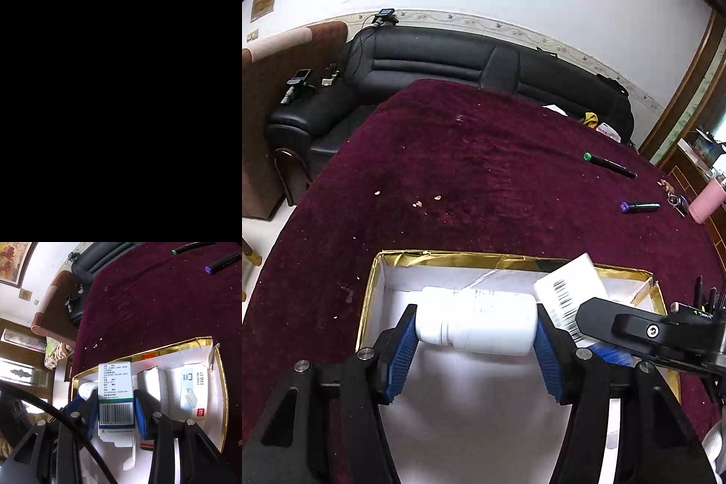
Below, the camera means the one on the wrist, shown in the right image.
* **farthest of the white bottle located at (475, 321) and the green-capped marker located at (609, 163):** green-capped marker
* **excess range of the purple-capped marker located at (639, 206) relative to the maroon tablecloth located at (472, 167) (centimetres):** 6.5
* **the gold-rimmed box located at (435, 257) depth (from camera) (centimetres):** 11.9
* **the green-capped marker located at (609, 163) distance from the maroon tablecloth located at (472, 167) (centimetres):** 27.2
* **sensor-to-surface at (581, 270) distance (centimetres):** 12.5
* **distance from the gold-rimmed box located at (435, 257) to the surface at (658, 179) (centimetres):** 61.9
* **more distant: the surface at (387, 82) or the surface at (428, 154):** surface at (387, 82)
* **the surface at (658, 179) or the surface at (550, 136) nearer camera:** surface at (550, 136)
